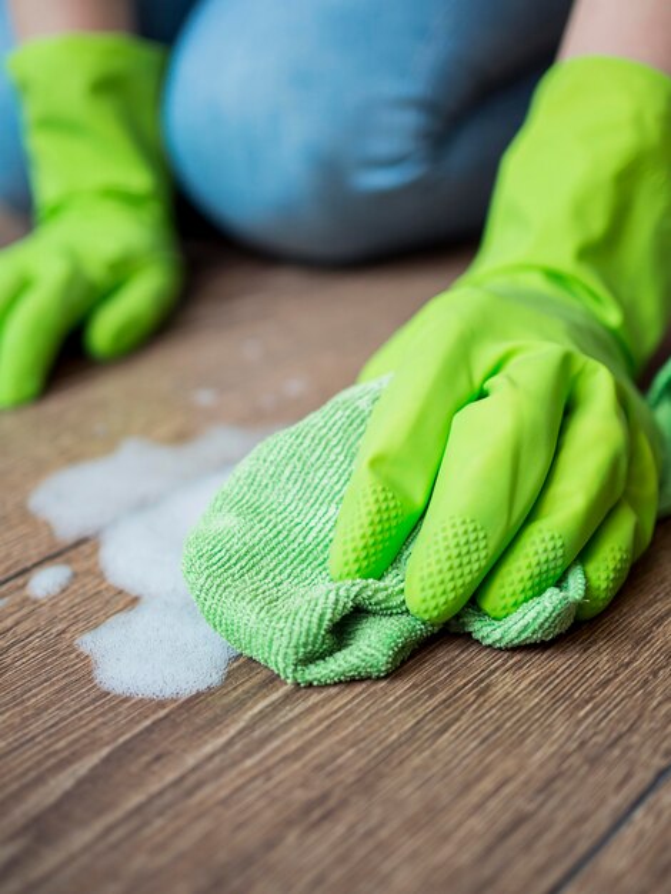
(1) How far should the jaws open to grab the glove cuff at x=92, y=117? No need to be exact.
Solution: 12 cm
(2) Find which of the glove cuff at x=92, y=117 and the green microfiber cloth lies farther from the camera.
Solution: the glove cuff
